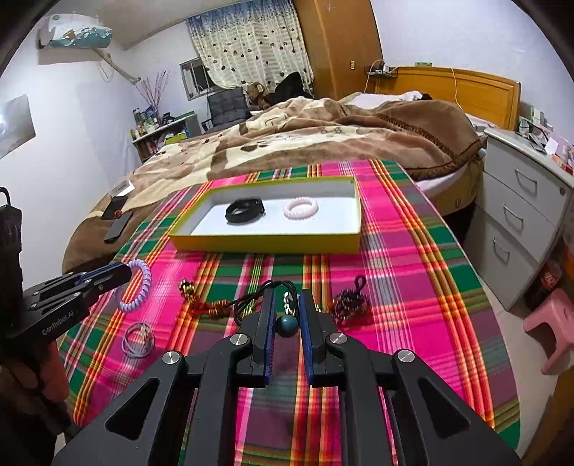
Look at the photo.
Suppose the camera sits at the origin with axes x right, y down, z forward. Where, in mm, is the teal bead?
0, 45, 111

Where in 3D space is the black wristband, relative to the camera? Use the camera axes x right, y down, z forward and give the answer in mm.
-66, -46, 345

